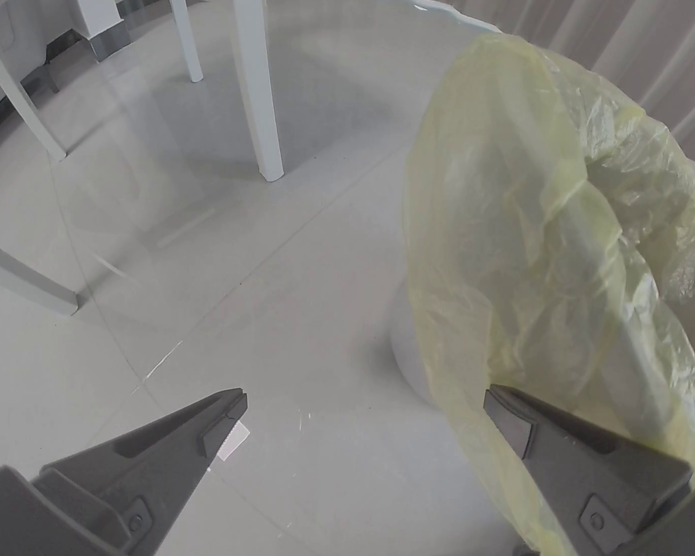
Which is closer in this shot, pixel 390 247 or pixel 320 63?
pixel 390 247

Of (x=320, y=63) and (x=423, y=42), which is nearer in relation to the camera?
(x=320, y=63)

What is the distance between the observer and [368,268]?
1.023 feet

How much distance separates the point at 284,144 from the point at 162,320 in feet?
0.984

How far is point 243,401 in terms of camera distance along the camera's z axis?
97mm

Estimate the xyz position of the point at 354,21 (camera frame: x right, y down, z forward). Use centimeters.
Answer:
(1.5, -81.3, 60.8)

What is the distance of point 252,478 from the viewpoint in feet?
0.716

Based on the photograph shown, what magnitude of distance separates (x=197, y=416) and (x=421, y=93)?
630 mm

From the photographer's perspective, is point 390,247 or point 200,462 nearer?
point 200,462

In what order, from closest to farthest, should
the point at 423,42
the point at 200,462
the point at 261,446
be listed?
the point at 200,462
the point at 261,446
the point at 423,42

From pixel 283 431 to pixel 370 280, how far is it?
190 millimetres

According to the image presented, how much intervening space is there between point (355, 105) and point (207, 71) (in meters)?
0.350

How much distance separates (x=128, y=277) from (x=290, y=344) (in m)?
0.225

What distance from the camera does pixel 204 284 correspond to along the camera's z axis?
282 mm

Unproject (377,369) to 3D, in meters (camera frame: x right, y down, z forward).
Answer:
(0.031, 0.098, 0.272)

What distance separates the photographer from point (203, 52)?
18.45 inches

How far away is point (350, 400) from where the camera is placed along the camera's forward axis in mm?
258

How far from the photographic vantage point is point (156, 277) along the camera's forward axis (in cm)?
27.7

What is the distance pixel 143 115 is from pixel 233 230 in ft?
1.179

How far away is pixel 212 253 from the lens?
0.971 ft

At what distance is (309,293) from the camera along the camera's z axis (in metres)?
0.293

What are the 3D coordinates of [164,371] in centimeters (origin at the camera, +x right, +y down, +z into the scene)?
(-19.8, 10.4, 24.3)

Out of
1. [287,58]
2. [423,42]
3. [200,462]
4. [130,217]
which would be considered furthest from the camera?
[423,42]
